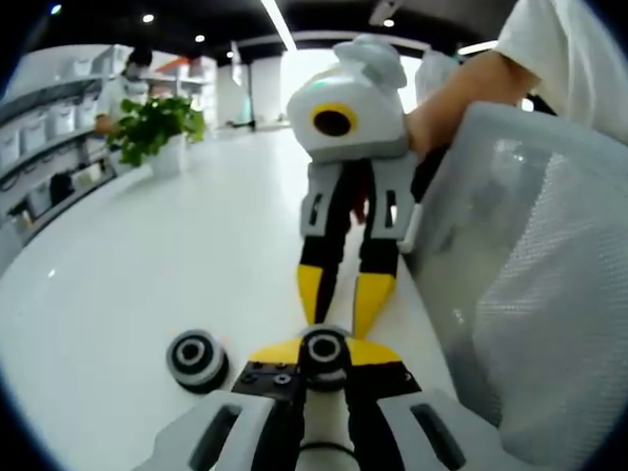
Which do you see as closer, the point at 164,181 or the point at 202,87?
the point at 164,181

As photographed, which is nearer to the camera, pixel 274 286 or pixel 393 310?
pixel 393 310

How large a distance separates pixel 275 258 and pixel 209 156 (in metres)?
0.821

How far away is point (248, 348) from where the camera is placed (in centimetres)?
13.8

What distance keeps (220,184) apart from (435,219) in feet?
1.416

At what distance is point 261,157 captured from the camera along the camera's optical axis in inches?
27.32

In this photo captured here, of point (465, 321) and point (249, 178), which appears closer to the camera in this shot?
point (465, 321)

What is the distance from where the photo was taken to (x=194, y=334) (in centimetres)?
12.4

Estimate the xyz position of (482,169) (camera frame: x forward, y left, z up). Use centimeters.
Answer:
(16.0, -15.6, 6.2)

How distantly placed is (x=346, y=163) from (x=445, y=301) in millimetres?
146

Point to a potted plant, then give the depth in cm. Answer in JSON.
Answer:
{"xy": [155, 130], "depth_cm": 49.9}

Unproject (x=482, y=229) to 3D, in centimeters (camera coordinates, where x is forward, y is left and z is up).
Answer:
(15.4, -14.5, 0.6)

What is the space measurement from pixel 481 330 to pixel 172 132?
802 millimetres

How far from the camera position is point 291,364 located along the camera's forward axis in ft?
0.272

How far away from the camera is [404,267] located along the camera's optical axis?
0.681ft

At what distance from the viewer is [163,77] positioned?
76.75 inches

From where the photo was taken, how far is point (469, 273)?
0.156 metres

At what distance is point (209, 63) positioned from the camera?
10.497 feet
